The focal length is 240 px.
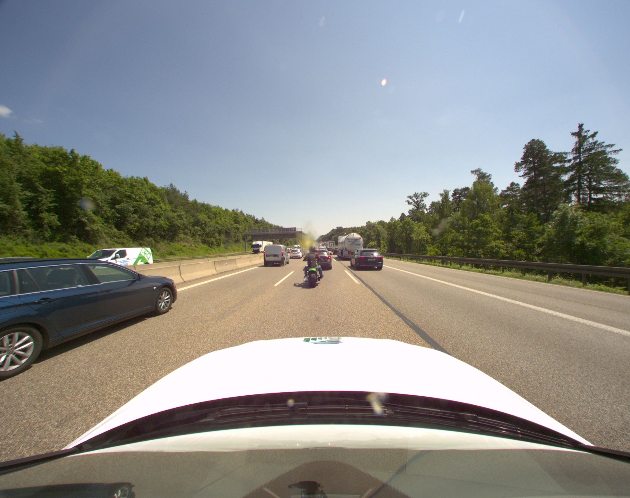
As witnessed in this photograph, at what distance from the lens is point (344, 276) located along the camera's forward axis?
492 inches

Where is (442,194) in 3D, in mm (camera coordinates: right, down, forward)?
(29407, -12477, 56315)

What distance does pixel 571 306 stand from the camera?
18.8ft

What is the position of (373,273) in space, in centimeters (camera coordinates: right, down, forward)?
(318, 151, 1388)

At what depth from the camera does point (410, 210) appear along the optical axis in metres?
75.1

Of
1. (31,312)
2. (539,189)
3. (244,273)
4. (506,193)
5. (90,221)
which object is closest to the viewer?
(31,312)

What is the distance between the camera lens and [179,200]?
63.3 metres

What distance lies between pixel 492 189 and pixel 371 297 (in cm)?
5043

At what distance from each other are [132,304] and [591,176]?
173 feet

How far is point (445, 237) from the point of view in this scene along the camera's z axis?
39.4m

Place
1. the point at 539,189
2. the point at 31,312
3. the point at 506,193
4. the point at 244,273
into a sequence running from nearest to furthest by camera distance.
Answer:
the point at 31,312 → the point at 244,273 → the point at 539,189 → the point at 506,193

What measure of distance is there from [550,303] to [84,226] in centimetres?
5063

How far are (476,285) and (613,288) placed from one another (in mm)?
4172

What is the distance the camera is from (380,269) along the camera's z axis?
16112 mm

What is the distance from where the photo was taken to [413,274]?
1307cm

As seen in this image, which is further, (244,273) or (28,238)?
(28,238)

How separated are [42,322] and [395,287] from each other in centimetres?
864

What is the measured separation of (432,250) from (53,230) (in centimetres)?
6004

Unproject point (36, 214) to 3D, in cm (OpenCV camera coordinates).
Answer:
(-3710, -431, 3093)

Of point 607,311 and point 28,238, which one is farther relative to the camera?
point 28,238

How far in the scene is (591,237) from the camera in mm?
29532

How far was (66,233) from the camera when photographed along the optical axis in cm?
3324
